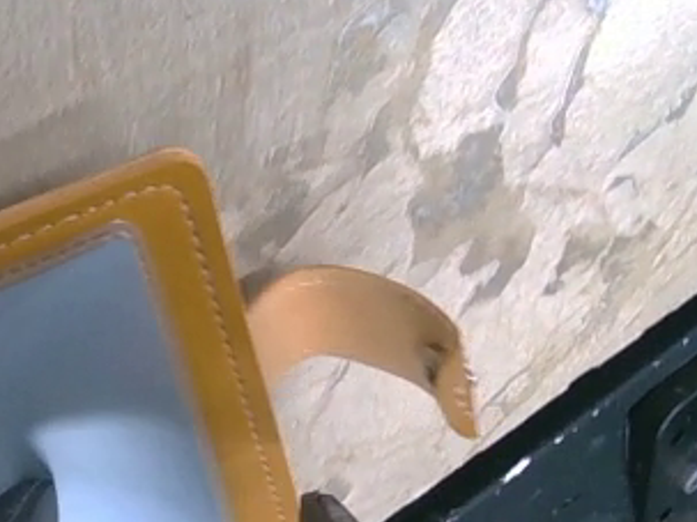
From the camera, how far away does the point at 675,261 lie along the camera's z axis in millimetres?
275

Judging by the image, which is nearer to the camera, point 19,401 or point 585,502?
point 19,401

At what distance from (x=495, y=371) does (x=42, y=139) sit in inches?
5.55

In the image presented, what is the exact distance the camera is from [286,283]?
0.175m

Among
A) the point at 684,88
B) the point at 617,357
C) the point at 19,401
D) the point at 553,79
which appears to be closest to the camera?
the point at 19,401

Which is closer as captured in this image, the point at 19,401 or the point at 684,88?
the point at 19,401

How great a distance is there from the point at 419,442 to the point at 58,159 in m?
0.128

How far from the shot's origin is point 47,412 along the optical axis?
0.434 ft

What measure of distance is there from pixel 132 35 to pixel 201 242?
0.031m

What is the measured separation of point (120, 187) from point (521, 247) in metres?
0.121

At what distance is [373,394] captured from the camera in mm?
215

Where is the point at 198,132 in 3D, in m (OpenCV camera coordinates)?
(-0.023, -0.020, 0.152)

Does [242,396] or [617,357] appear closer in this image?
[242,396]

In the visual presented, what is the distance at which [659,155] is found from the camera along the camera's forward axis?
244mm

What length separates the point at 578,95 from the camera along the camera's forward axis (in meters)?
0.211

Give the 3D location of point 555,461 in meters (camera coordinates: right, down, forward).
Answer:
(0.057, 0.056, 0.280)

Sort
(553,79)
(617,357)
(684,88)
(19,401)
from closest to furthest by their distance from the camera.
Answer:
(19,401) < (553,79) < (684,88) < (617,357)

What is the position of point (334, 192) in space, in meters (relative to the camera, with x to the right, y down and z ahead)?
(-0.003, -0.012, 0.178)

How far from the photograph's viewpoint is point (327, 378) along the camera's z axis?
0.202m

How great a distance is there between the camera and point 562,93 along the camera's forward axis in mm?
207

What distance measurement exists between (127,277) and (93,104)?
0.028 m

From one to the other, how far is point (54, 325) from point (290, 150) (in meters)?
0.056

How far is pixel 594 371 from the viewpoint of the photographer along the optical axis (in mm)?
285
